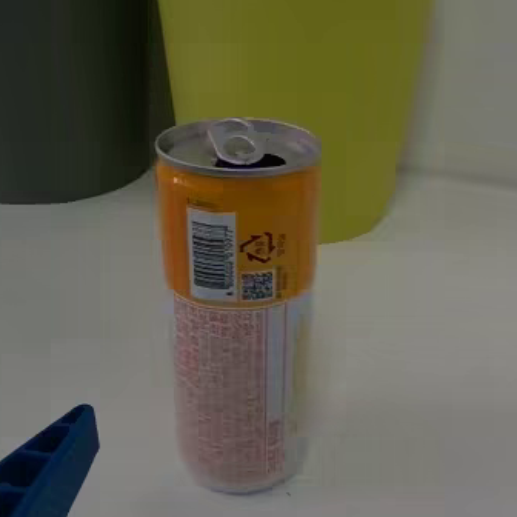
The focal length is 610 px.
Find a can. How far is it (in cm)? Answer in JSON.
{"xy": [237, 225], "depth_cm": 17.3}
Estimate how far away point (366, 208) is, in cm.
42.6
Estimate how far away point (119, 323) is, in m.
0.322
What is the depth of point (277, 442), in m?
0.221
